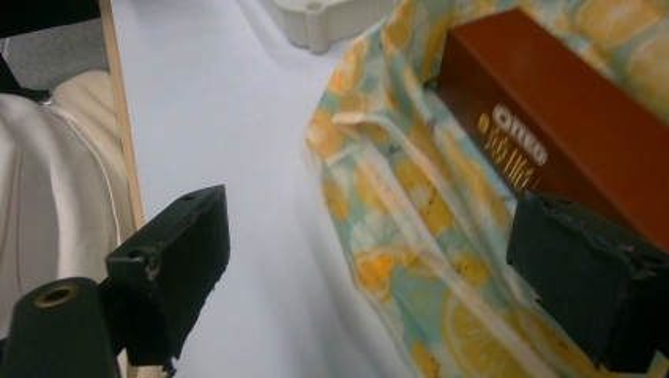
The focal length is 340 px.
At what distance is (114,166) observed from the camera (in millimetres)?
273

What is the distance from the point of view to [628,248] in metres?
0.063

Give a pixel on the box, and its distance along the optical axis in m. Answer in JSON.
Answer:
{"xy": [553, 118], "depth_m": 0.160}

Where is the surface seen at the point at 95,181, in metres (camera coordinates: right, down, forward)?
(-0.180, -0.005, 0.257)

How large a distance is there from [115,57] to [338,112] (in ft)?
0.740

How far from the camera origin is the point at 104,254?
8.85 inches

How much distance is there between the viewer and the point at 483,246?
15.9 cm

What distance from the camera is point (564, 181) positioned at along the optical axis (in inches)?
6.13

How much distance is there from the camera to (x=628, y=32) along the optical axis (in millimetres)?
197

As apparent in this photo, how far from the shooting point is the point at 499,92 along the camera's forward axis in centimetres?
18.0

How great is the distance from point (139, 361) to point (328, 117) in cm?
18.1

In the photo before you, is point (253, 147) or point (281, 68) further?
point (281, 68)

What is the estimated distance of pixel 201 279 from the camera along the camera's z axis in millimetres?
80

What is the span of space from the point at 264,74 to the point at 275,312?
188 millimetres

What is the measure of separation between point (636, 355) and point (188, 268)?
0.294 ft

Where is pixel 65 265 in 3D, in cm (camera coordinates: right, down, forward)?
(-16.6, 4.8, 21.1)

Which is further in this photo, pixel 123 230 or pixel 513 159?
pixel 123 230

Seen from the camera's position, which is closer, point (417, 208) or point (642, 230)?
point (642, 230)
